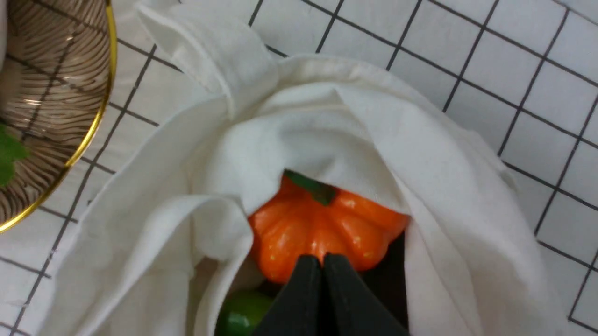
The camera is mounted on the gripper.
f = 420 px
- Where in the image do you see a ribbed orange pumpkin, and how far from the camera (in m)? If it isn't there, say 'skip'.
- [322, 228], 0.199 metres
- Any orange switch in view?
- No.
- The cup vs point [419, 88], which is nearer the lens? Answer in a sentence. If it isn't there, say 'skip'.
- skip
